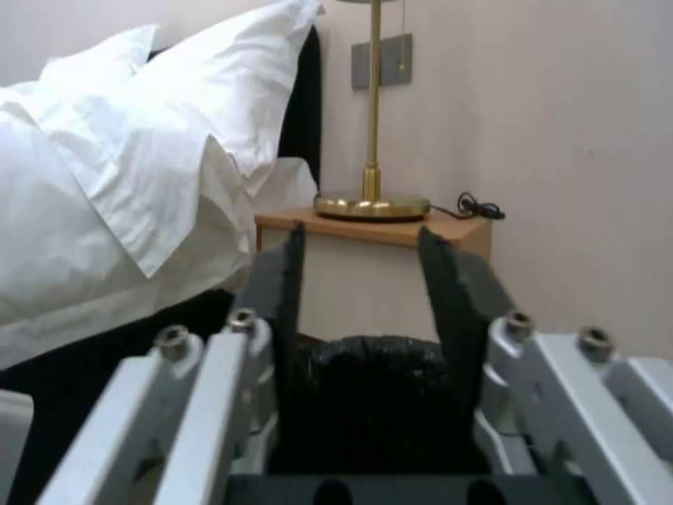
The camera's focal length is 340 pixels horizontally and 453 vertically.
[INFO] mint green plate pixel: not in frame
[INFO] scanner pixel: not in view
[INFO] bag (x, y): [372, 393]
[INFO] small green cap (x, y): not in this picture
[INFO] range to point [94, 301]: 46.5 cm
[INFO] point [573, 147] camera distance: 73.9 cm
